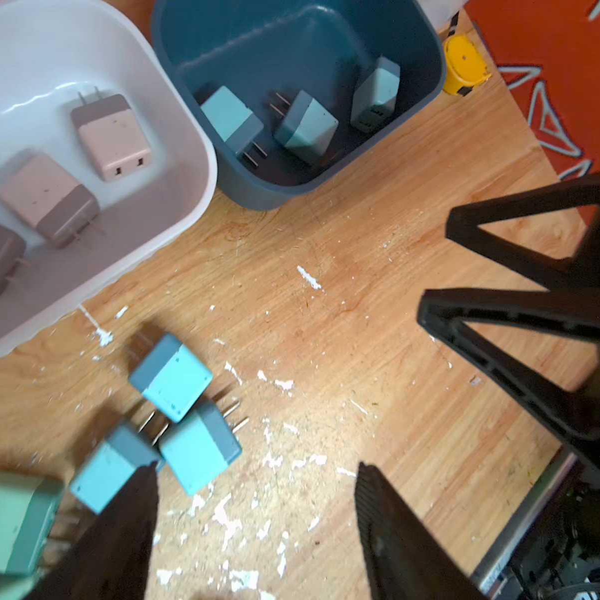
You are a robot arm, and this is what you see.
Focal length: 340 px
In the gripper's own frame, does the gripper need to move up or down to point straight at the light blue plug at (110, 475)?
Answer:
down
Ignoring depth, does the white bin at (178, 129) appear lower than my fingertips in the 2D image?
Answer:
no
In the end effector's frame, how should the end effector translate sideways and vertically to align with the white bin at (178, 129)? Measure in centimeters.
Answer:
left: 5.3 cm; up: 7.5 cm
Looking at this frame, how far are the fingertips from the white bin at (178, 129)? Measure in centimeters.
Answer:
21.9 cm
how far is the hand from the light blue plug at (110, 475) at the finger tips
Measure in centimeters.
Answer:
15.8 cm
